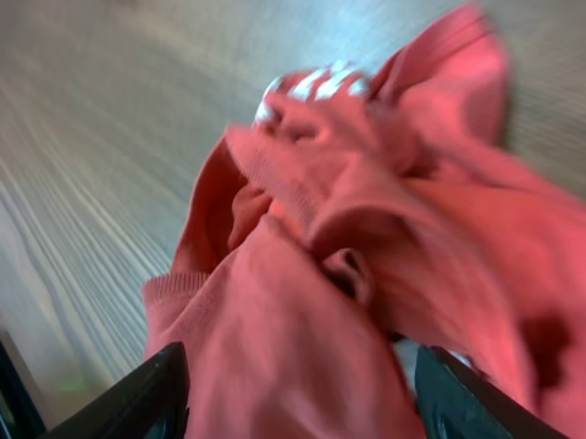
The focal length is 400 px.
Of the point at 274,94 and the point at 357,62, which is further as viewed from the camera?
the point at 357,62

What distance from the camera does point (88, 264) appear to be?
0.34 meters

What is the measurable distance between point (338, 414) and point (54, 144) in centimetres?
37.4

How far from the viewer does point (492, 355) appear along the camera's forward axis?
11.6 centimetres

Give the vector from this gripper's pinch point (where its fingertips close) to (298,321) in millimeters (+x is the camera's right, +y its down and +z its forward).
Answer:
(-3, -5, 21)

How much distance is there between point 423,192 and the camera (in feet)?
0.47

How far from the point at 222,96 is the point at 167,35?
77 mm

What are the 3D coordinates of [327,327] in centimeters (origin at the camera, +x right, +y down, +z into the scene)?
(1.0, 3.1, 11.4)

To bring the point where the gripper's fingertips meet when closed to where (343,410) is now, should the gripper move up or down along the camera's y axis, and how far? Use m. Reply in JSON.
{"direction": "down", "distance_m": 0.018}

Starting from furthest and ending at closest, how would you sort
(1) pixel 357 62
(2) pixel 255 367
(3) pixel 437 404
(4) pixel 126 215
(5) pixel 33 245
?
1. (5) pixel 33 245
2. (4) pixel 126 215
3. (1) pixel 357 62
4. (2) pixel 255 367
5. (3) pixel 437 404

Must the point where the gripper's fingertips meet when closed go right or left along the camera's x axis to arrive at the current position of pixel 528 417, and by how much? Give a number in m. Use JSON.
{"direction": "right", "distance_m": 0.032}

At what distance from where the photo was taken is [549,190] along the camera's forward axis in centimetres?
13.2

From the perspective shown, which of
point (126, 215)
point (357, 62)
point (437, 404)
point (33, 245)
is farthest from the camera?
point (33, 245)

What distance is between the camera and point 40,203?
0.39 m

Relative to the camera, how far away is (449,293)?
0.12 m

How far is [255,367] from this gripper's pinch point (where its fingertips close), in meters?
0.03

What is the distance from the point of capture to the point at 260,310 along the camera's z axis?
0.12 m

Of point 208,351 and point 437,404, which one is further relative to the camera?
point 208,351

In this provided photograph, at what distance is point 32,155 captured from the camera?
39.8 centimetres

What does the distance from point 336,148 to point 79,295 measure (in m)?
0.30

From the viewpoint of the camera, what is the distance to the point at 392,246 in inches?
4.93

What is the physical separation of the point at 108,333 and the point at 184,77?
0.672 feet

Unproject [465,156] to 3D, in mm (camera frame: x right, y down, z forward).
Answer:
(65, -24, 145)

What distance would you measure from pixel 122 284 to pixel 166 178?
0.09 meters

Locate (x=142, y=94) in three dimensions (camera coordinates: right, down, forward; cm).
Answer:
(-11.2, -9.3, 29.9)

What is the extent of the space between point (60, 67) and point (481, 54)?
36.8cm

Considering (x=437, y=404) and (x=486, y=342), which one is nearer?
(x=437, y=404)
